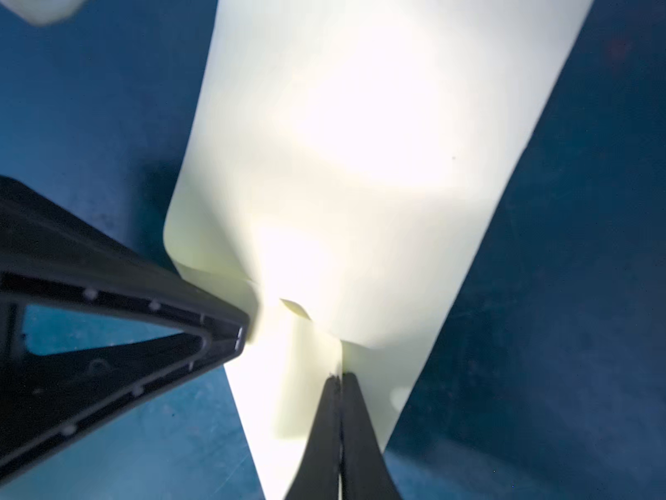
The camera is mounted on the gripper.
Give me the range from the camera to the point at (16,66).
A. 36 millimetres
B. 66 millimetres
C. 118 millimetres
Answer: C
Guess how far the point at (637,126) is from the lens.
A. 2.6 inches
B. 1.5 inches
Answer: A
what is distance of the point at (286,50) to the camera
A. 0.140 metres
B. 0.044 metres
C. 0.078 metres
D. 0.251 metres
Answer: C
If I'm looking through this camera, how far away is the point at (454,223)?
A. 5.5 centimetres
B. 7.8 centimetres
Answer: B
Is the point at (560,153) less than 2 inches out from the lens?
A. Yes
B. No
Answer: B
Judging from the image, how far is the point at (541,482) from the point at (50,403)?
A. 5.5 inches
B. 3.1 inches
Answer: A
